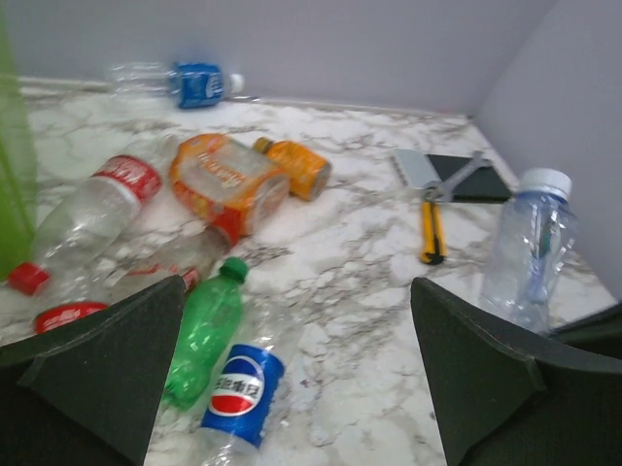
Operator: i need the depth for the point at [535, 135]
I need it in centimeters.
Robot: roughly 80.4 centimeters
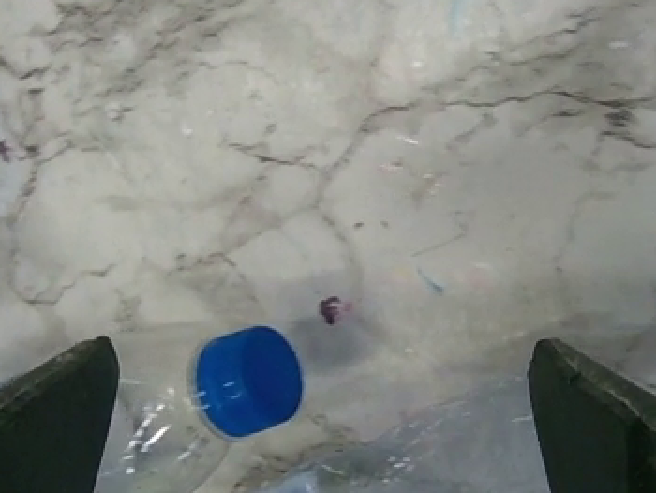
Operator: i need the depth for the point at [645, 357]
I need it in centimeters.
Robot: roughly 19.4 centimeters
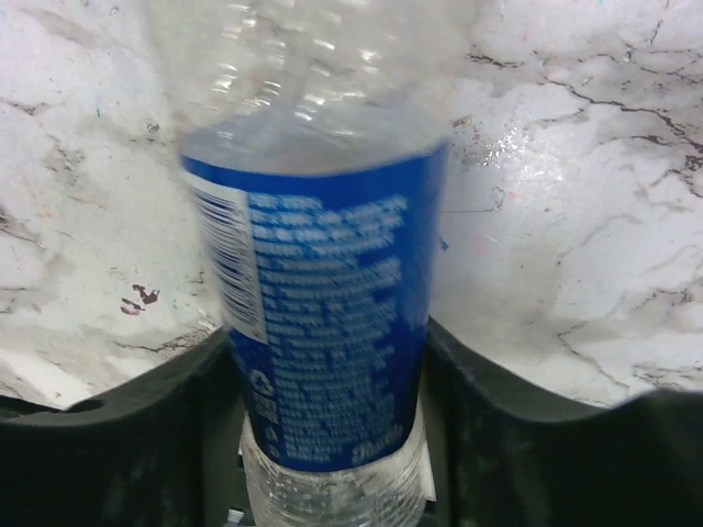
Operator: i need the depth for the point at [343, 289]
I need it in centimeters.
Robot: roughly 9.0 centimeters
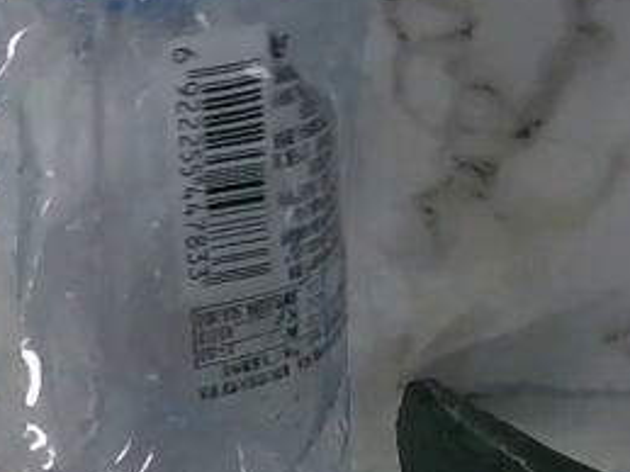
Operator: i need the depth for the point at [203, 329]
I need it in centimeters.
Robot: roughly 11.8 centimeters
